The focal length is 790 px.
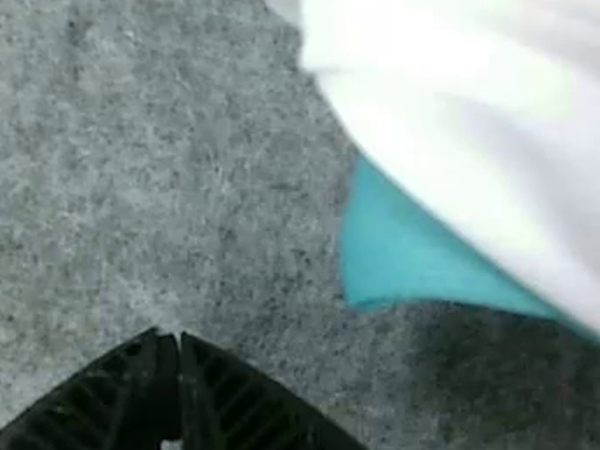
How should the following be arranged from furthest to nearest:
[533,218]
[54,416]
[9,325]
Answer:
[9,325], [54,416], [533,218]

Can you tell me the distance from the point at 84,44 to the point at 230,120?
0.028 metres

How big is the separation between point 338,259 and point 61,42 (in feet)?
0.199

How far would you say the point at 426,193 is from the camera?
74mm

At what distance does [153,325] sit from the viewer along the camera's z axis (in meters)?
0.134

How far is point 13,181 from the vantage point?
13.2 centimetres

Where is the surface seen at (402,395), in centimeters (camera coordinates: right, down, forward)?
(1.8, 3.0, 13.8)

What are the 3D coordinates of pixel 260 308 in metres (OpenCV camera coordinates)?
(-0.007, 0.014, 0.136)

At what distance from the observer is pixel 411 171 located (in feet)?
0.242

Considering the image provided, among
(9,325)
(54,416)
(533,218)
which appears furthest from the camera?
(9,325)

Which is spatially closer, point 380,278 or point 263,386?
point 380,278

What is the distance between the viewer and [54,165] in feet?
0.436

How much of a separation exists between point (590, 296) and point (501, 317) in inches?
2.75

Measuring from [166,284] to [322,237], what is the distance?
0.028 metres

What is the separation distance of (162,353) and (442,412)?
0.050m

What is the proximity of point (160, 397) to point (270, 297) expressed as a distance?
0.094ft

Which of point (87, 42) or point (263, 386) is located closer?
point (263, 386)

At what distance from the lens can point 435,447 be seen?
13.8 cm

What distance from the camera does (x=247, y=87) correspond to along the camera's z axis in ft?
0.451

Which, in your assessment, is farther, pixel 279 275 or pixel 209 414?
pixel 279 275

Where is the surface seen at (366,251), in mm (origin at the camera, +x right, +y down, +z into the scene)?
(7, 3, 81)

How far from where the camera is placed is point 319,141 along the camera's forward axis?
0.455 ft

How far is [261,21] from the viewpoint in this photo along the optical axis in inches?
5.44
